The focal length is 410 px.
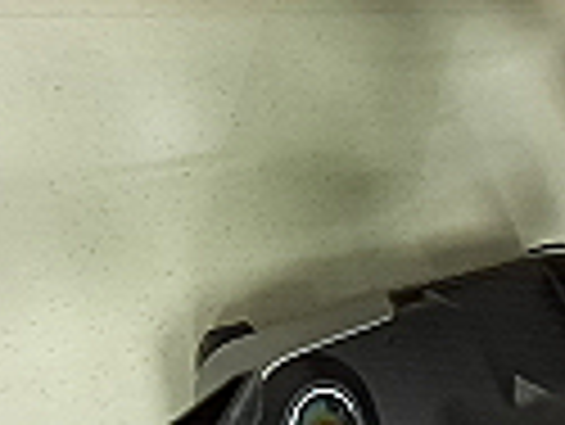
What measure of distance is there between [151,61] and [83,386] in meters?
0.489

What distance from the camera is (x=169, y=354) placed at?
56.5 cm

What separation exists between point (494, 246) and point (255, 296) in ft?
1.583

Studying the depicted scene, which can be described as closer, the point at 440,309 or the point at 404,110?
the point at 440,309

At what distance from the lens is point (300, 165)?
70.2cm

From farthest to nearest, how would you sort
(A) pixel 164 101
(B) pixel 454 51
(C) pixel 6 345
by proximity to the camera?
1. (B) pixel 454 51
2. (A) pixel 164 101
3. (C) pixel 6 345

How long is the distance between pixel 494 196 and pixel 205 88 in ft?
1.965

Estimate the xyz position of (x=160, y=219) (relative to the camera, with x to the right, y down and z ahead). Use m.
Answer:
(-0.176, 0.010, 0.618)

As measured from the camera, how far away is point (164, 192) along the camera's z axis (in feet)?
2.072

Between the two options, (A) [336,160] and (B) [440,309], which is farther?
(A) [336,160]

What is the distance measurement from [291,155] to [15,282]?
16.77 inches

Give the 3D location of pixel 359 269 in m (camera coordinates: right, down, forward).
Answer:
(0.128, 0.094, 0.670)

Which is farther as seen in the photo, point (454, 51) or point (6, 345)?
point (454, 51)

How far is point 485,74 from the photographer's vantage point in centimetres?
90.1

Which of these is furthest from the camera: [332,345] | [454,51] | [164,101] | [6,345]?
[454,51]

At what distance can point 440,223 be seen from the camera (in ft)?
2.438

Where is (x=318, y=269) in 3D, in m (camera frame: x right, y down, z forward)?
(0.059, 0.090, 0.651)

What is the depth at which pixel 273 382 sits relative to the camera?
31.2 centimetres

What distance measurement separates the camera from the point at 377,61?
0.817 metres

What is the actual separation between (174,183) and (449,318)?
441 mm

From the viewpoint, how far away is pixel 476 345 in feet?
1.203

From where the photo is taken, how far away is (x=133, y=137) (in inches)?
25.41

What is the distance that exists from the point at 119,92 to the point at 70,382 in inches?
16.39
